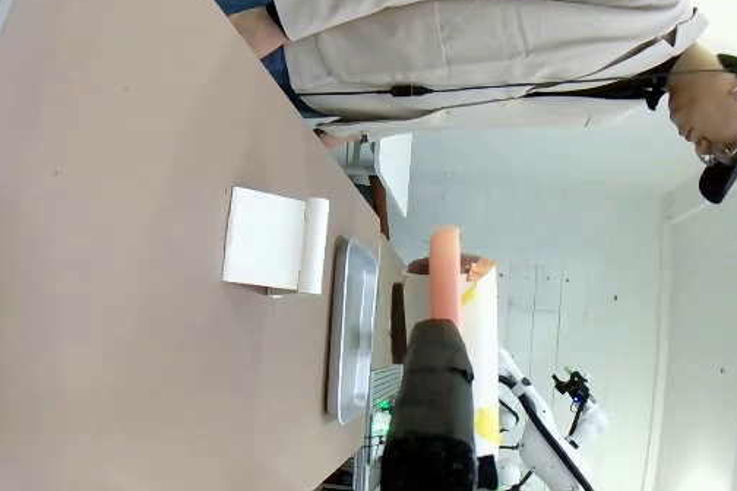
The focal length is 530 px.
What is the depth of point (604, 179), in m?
3.491
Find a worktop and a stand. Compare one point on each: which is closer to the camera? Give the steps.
Worktop: pixel (73, 332), depth ≈ 31.2 cm
Stand: pixel (271, 241), depth ≈ 55.7 cm
Compare the depths: 31.2 < 55.7
Closer to the camera: worktop
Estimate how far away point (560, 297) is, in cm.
378.5
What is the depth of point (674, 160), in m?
2.982
